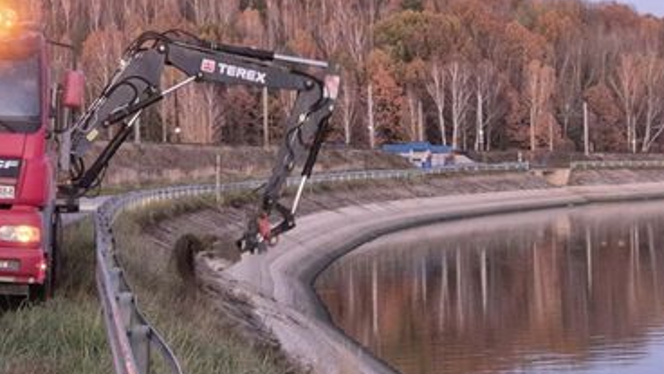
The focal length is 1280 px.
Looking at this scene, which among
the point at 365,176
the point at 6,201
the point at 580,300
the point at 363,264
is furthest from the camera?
the point at 365,176

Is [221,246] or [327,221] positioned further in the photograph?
[327,221]

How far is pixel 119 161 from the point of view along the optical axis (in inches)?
2484

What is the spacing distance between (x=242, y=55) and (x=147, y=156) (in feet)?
155

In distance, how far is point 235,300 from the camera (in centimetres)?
2352

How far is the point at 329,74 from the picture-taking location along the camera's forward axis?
835 inches

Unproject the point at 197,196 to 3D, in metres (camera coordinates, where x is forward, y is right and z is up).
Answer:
(43.65, -4.58, -0.31)

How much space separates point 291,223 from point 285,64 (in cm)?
291

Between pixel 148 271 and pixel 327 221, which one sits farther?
pixel 327 221

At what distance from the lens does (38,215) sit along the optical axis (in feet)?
41.3

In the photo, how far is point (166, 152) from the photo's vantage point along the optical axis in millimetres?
69894

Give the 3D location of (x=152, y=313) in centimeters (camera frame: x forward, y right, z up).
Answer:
(1374, -193, -135)

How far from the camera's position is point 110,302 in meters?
8.08

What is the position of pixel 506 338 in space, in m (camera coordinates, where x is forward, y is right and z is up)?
(25.22, 3.41, -2.97)

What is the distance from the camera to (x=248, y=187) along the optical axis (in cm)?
5189

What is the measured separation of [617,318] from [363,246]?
23.9m

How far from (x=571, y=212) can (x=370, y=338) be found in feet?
173

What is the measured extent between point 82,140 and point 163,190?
2453 cm

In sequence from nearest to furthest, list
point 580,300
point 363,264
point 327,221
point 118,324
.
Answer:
point 118,324, point 580,300, point 363,264, point 327,221

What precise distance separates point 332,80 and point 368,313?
10351 millimetres

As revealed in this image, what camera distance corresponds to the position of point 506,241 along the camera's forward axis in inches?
2114

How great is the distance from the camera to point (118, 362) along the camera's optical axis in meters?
6.45

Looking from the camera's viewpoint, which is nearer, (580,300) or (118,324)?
(118,324)
